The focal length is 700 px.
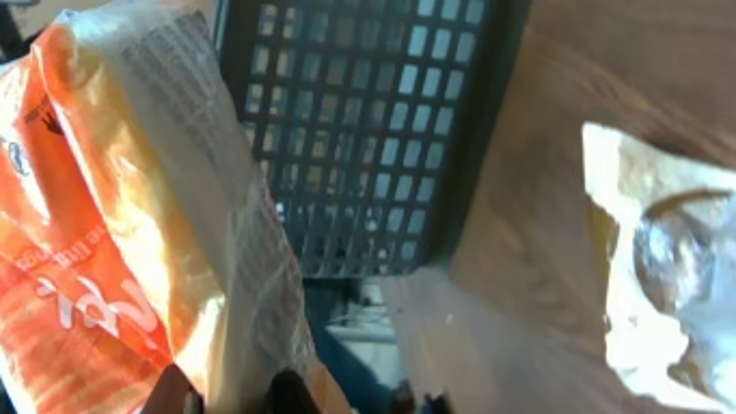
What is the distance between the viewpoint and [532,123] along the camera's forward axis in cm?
62.3

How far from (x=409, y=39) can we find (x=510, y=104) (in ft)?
0.378

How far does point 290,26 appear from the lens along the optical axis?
1.944 feet

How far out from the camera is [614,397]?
1.540 feet

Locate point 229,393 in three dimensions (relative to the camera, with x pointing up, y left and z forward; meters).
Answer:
(-0.022, 0.017, 0.084)

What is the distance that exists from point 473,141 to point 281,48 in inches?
8.61

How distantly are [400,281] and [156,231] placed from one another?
2.735 ft

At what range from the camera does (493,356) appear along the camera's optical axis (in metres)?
0.633

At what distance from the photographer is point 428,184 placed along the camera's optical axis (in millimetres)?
712

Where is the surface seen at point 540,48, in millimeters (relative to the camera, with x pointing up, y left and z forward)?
(137, -145, 621)

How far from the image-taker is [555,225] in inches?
22.14

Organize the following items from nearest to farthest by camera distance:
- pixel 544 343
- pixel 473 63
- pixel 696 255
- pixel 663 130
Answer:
pixel 696 255 < pixel 663 130 < pixel 544 343 < pixel 473 63

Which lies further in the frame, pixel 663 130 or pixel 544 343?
pixel 544 343

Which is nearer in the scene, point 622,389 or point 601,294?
point 622,389

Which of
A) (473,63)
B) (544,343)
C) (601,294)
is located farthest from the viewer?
(473,63)

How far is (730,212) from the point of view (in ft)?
1.170

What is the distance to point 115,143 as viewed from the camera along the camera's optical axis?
0.280ft

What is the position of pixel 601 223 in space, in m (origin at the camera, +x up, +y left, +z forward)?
(-0.008, -0.131, 0.429)

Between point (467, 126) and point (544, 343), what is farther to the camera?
point (467, 126)

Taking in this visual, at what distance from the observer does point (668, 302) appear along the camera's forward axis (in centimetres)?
39.1

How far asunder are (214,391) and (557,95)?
539 millimetres
